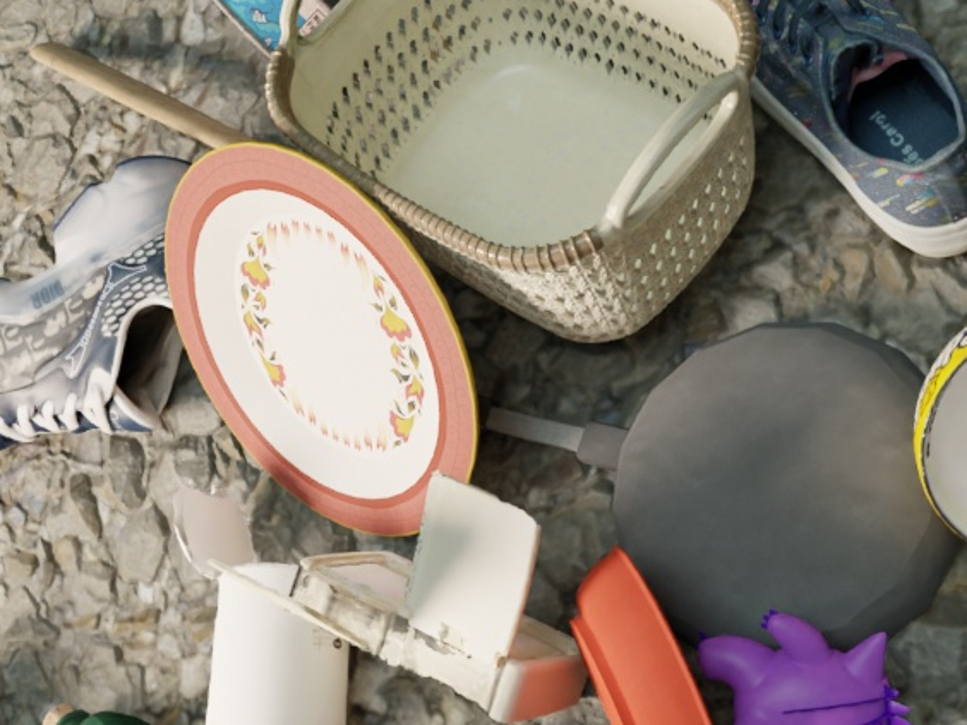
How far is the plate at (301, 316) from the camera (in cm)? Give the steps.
Edge pixels: (186, 170), (420, 520)
Real size ≈ 22.7 cm
Apparent size = √((420 - 186)² + (520 - 170)²) = 421 px
Focal length ≈ 1570 px
Distance = focal length × real size / apparent size = 1570 × 22.7 / 421 = 84.7 cm
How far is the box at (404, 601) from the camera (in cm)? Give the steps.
Edge pixels: (181, 491), (582, 692)
Real size ≈ 22.1 cm
Apparent size = √((582 - 181)² + (692 - 491)²) = 449 px
Distance = focal length × real size / apparent size = 1570 × 22.1 / 449 = 77.3 cm
